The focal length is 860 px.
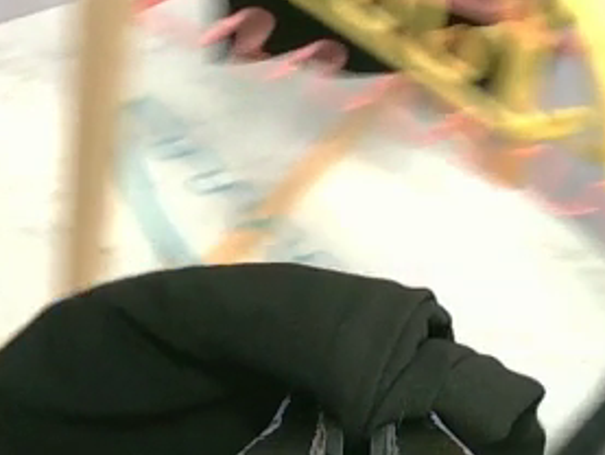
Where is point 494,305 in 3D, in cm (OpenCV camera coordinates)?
(18.2, 7.4, 79.7)

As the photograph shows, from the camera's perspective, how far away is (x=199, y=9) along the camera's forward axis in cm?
103.1

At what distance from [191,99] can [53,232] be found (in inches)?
9.19

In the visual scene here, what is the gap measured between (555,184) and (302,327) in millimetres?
871

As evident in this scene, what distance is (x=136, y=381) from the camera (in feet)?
0.47

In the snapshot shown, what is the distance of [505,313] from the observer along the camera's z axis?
0.79m

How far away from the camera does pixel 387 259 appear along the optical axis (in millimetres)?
811

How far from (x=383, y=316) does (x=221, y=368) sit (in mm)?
29

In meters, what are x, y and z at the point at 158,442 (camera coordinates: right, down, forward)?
(-0.024, 0.036, 0.143)

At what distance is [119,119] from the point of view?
0.40m

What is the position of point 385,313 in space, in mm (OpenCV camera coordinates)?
(12, 13, 124)

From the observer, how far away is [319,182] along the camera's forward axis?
86.7 cm

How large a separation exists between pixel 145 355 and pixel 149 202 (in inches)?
26.31

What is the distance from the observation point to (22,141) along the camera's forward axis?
0.82m

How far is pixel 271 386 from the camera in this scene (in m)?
0.13

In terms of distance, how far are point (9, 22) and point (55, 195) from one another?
26.2cm

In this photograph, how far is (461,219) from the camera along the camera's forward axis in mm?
870
